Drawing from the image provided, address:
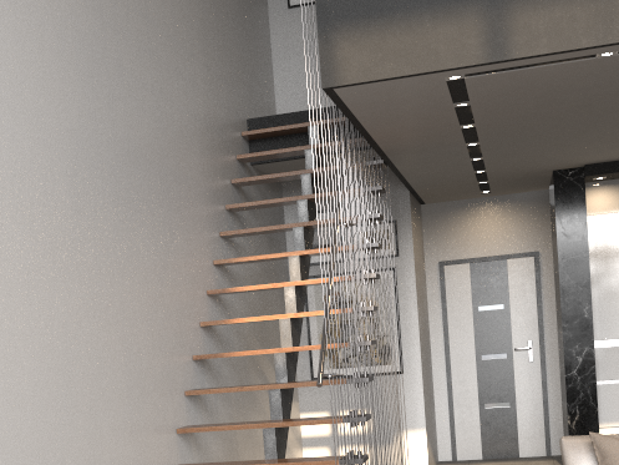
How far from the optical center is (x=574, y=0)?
18.7 ft

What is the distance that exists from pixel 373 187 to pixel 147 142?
208 cm

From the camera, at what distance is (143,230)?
6.47 metres

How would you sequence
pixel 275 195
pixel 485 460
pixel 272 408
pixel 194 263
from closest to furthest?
pixel 272 408, pixel 194 263, pixel 275 195, pixel 485 460

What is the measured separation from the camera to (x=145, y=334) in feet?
20.6

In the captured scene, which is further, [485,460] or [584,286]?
[485,460]

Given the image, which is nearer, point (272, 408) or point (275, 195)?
point (272, 408)

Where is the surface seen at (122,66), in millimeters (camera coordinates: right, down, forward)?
(-1077, -937, 6442)

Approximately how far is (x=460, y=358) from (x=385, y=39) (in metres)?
6.05

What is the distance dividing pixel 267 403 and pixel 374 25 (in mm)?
4122

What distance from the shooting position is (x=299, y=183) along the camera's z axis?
10.6 m

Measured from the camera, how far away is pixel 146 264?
644cm

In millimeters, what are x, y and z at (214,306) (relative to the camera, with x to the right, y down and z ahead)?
(-675, 520, 7833)

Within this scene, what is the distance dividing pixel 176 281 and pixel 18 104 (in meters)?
2.26

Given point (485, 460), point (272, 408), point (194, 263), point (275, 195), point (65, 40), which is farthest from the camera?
point (485, 460)

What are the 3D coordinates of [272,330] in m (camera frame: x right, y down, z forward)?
(-0.32, 0.86, 9.59)

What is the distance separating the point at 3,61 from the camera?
486 centimetres

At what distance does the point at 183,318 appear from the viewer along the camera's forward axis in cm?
705

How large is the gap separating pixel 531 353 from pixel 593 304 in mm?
1247

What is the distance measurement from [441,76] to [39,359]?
2560mm

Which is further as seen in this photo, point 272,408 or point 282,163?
point 282,163

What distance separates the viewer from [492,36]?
18.9 ft

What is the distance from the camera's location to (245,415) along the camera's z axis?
8.38 m
